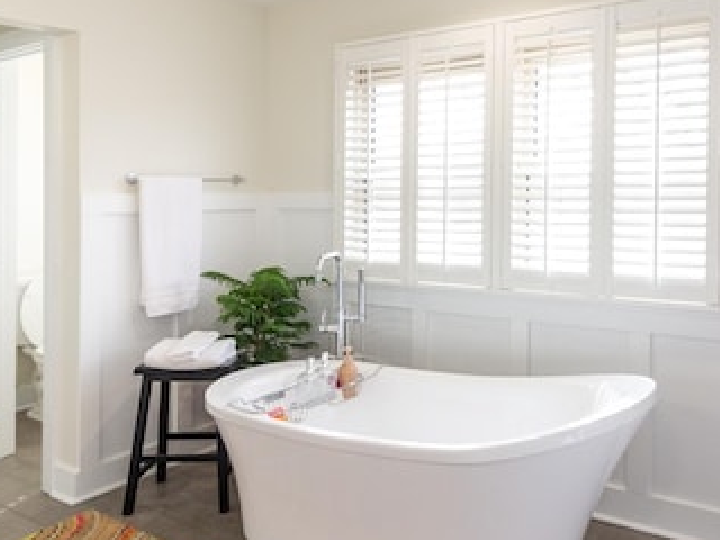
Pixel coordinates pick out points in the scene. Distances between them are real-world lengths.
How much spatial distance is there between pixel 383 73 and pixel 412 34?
257mm

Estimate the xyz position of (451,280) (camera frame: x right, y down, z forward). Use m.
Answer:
(0.44, 0.04, 3.25)

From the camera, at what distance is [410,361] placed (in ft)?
11.3

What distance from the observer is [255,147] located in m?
4.01

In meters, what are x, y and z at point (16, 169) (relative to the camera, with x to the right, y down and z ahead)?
(-1.82, -0.56, 4.09)

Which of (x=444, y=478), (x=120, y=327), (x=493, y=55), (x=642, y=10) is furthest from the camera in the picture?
(x=120, y=327)

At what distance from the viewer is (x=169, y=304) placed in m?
3.61

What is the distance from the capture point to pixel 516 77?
9.54 feet

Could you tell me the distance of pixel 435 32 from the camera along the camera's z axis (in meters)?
3.17

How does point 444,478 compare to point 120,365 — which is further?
point 120,365

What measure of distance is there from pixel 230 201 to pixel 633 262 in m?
2.22

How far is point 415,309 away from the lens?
340 centimetres

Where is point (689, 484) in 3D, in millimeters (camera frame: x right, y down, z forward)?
(1289, 839, 2604)

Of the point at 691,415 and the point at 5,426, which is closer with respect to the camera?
the point at 691,415

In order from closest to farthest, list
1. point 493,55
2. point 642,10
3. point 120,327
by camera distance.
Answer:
point 642,10
point 493,55
point 120,327

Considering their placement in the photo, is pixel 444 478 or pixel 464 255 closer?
pixel 444 478

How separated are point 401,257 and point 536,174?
85 centimetres

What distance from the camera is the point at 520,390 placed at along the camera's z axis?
2.68 m

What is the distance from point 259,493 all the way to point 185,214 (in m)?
1.51

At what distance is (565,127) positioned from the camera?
2772 mm

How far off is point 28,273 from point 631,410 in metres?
3.83

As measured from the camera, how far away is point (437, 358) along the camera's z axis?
10.9 feet

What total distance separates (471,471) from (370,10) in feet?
7.94
